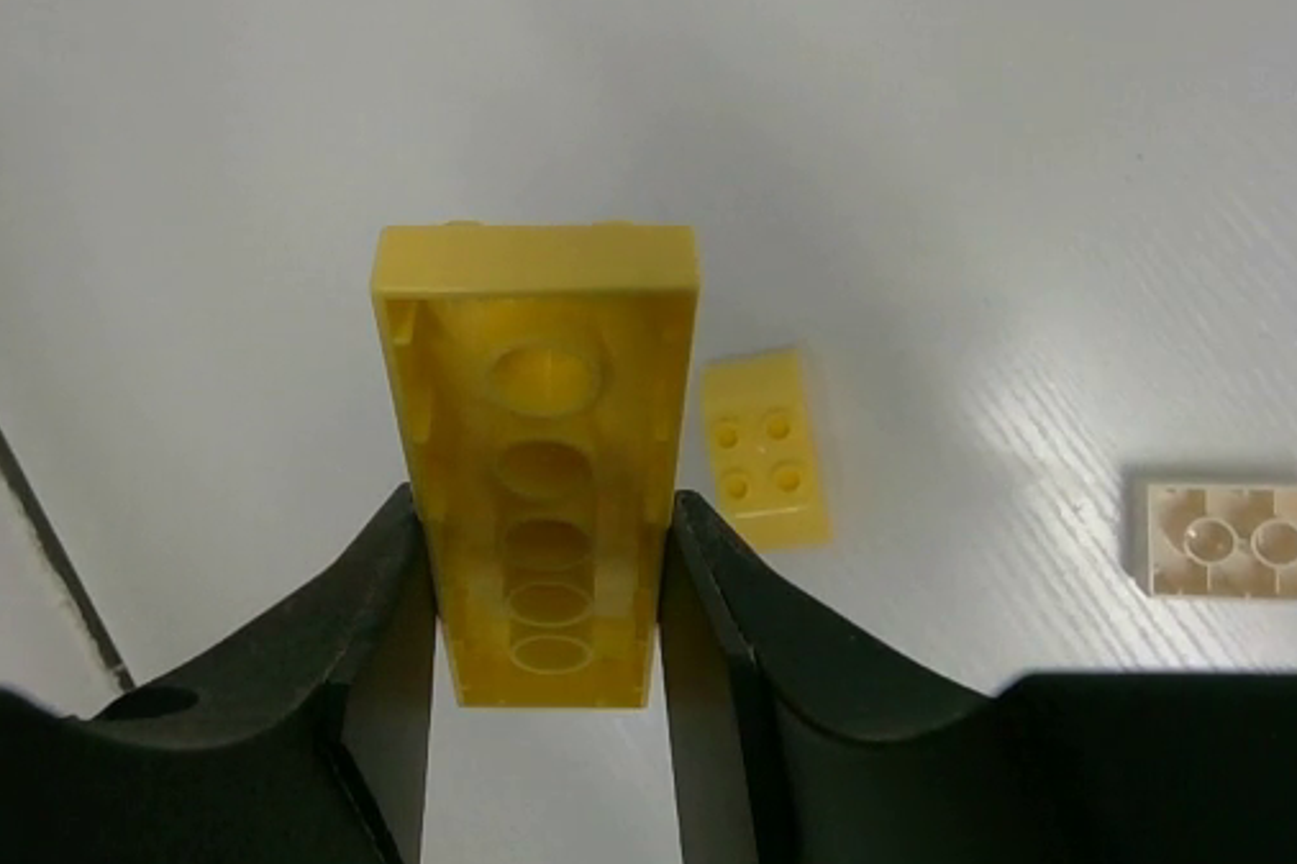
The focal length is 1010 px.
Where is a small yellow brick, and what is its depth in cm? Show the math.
Position in the image: (770, 447)
Edge pixels: (747, 358), (778, 550)
Apparent size = √((778 - 747)² + (550 - 358)²) = 194 px
True size ≈ 6.1 cm
Depth = focal length × true size / apparent size = 1010 × 6.1 / 194 = 31.8 cm
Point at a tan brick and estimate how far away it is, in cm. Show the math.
Position in the image: (1239, 537)
Edge pixels: (1242, 595), (1247, 485)
Apparent size = √((1247 - 1242)² + (595 - 485)²) = 110 px
True size ≈ 3.0 cm
Depth = focal length × true size / apparent size = 1010 × 3.0 / 110 = 27.5 cm
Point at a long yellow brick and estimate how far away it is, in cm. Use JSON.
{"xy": [539, 452], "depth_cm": 11.7}
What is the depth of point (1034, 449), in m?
0.302
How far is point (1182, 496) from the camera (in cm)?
27.2
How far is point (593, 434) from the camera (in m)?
0.114
